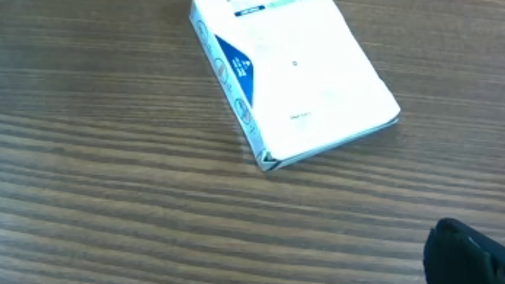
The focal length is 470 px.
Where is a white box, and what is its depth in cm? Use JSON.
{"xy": [309, 95], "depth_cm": 24.9}
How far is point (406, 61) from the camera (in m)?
0.295
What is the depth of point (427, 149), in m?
0.268
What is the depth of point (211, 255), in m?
0.230
